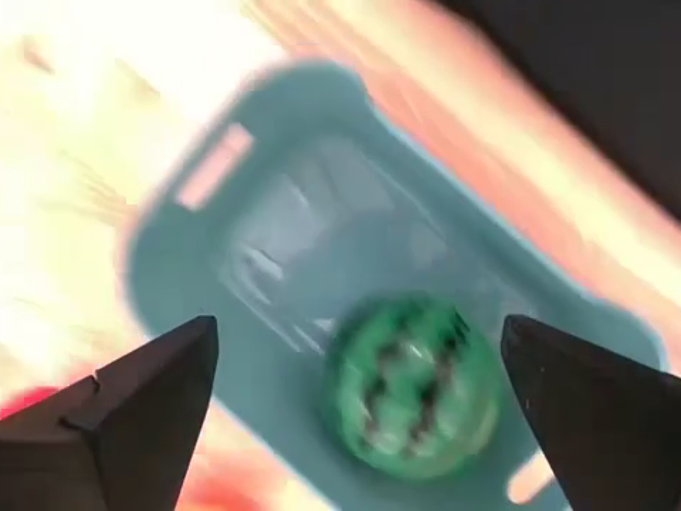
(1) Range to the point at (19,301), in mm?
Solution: ~211 millimetres.
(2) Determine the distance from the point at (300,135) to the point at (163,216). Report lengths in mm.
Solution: ~64 millimetres.
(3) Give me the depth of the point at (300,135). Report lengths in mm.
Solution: ~182 millimetres.
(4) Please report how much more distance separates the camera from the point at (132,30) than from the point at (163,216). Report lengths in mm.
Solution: ~52 millimetres.
